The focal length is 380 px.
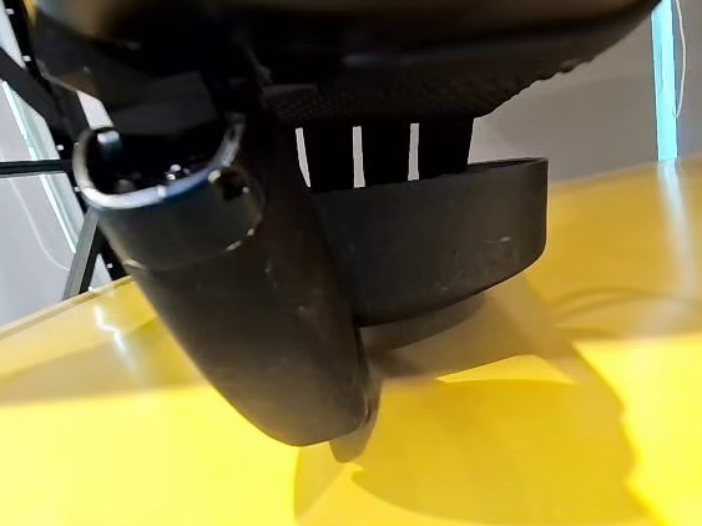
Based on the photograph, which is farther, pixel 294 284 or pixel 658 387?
pixel 658 387

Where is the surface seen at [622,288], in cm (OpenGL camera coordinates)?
(11.4, -1.1, -15.7)

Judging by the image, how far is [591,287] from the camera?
166 mm

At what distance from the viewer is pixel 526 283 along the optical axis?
189 mm

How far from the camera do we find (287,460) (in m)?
0.11

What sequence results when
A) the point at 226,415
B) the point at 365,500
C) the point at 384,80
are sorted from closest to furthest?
the point at 384,80 < the point at 365,500 < the point at 226,415

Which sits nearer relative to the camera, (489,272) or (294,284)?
(294,284)

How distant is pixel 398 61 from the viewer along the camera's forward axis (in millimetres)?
60

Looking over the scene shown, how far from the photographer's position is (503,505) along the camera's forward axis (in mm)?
84

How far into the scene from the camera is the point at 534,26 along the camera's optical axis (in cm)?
5.5

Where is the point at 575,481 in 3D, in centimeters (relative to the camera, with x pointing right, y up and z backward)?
(5.1, -4.9, -8.5)

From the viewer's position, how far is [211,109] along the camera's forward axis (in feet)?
0.19

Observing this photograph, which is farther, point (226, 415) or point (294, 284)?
point (226, 415)

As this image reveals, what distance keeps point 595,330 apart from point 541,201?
57mm

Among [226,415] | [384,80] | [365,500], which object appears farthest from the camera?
[226,415]

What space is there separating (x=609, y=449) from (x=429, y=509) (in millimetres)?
46

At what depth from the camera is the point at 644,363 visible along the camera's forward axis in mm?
117

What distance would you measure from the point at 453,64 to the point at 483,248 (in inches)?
2.05

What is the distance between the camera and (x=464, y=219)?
0.319 ft

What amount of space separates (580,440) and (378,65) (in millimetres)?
100

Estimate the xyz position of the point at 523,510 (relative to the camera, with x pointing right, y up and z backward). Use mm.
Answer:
(37, -53, -81)

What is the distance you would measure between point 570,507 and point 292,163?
9.1 centimetres

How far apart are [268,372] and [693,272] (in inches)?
7.26
